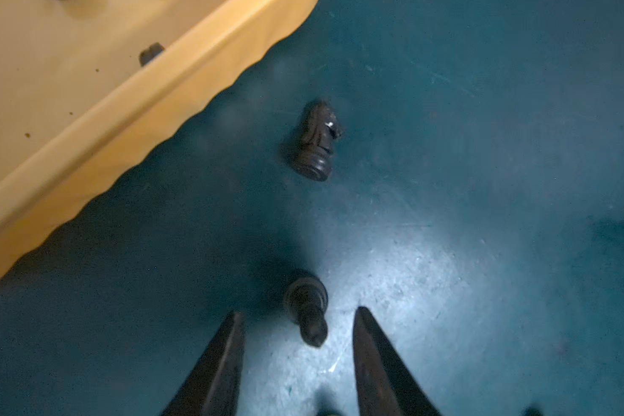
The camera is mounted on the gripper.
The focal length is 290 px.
Judging from the image, the dark pawn is about 0.026 m long.
The distance from the dark pawn near (306, 309) to the dark knight near (317, 142) is 0.060 m.
